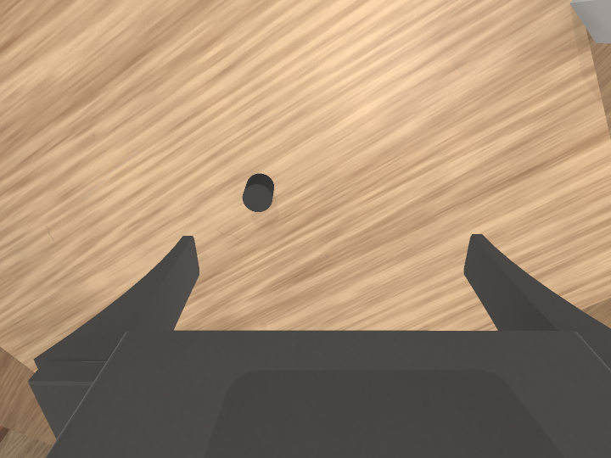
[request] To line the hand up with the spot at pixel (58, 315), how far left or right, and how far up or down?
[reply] Left 7.9 inches / down 4.7 inches
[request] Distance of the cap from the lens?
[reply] Approx. 8.8 inches
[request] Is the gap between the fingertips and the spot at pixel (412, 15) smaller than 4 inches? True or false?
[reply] False
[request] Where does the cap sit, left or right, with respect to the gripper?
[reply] Left
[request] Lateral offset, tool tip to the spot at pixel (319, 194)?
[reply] Left 0.1 inches
